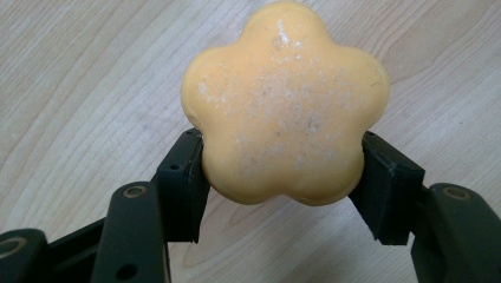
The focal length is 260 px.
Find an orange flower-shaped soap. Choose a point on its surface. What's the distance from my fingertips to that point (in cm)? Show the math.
Where the fingertips would meet: at (273, 146), depth ≈ 11.2 cm
Orange flower-shaped soap: at (284, 91), depth ≈ 6.8 cm
Forward = object depth − fingertip depth = 6.8 − 11.2 = -4.4 cm
Right of the fingertips ≈ -0.1 cm
Down from the fingertips ≈ -1.5 cm
Distance = √(forward² + right² + down²) = √((-4.4)² + (-0.1)² + (-1.5)²) = 4.6 cm
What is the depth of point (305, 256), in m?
0.150
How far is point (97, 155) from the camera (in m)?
0.143
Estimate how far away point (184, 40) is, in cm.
13.5
